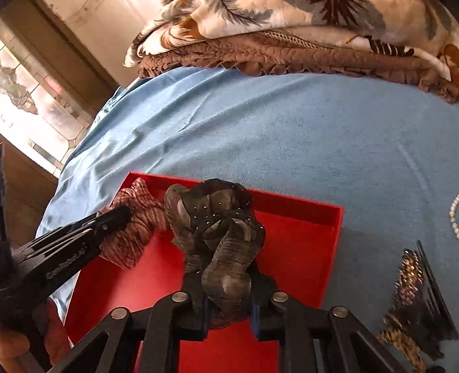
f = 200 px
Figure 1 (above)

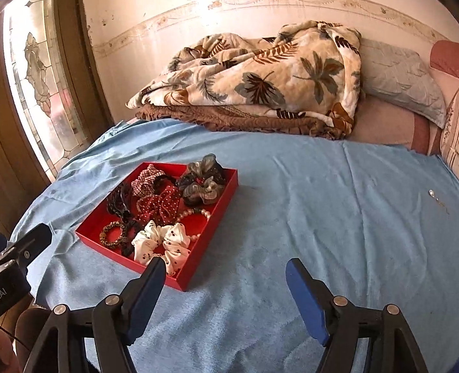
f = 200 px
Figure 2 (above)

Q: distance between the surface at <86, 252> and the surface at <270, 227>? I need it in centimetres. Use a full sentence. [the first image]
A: In the real scene, the surface at <86, 252> and the surface at <270, 227> are separated by 14.0 centimetres, point to point.
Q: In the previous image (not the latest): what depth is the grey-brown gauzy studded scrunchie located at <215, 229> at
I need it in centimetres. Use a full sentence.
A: By my estimate, the grey-brown gauzy studded scrunchie located at <215, 229> is 10.1 centimetres from the camera.
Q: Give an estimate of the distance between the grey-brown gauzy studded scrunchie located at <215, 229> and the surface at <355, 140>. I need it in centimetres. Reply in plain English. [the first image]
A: Straight-line distance, the grey-brown gauzy studded scrunchie located at <215, 229> to the surface at <355, 140>: 17.9 centimetres.
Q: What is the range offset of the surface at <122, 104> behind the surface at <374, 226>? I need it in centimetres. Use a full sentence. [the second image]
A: The surface at <122, 104> is more remote from the camera than the surface at <374, 226> by 85.1 centimetres.
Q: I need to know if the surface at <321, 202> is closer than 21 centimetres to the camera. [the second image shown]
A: Nope.
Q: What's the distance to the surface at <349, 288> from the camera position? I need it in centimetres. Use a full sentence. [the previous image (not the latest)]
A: Seen from the camera, the surface at <349, 288> lies at a depth of 11.5 centimetres.
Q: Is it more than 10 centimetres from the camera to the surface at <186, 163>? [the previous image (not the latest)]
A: Yep.
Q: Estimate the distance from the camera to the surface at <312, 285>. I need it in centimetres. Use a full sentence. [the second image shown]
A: The estimated depth of the surface at <312, 285> from the camera is 8.1 centimetres.
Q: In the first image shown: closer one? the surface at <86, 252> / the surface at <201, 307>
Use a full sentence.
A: Of the surface at <86, 252> and the surface at <201, 307>, the shallower in depth is the surface at <201, 307>.
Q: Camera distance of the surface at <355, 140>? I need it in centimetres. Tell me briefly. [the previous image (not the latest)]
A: The scene depth at the surface at <355, 140> is 18.0 centimetres.
